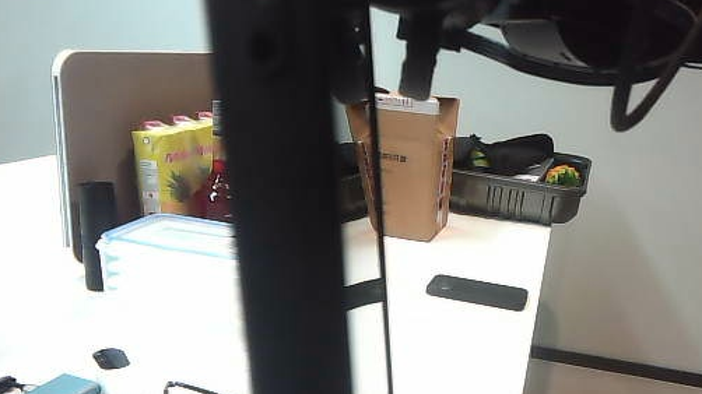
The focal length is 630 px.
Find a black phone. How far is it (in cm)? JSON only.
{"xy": [453, 288], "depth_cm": 107.3}
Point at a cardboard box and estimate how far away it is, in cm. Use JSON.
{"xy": [416, 127], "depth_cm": 126.9}
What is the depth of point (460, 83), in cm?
219.8
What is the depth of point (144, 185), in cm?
102.9
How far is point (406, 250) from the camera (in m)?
1.268
